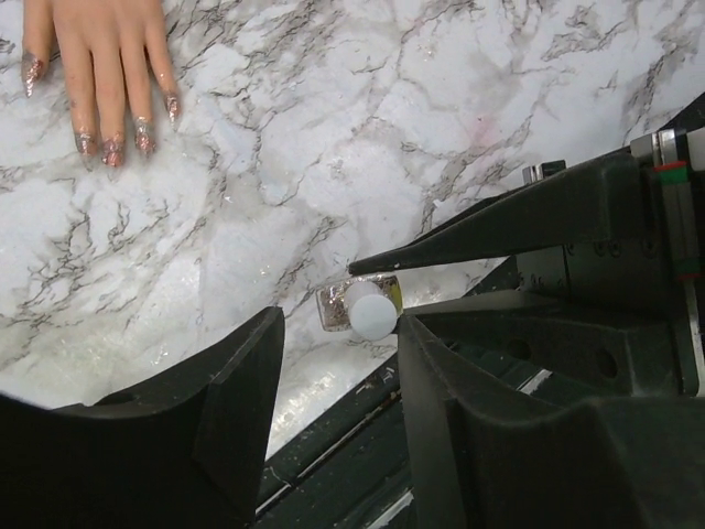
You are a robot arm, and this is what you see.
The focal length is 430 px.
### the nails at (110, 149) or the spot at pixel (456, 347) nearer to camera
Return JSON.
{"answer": "nails at (110, 149)"}

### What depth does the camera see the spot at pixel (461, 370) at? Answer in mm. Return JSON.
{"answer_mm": 92}

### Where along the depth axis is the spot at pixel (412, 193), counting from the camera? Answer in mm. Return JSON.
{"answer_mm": 349}

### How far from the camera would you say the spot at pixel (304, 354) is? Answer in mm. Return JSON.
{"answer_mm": 332}

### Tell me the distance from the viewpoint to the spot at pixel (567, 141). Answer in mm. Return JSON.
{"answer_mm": 373}

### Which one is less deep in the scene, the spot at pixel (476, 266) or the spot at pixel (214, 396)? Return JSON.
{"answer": "spot at pixel (214, 396)"}

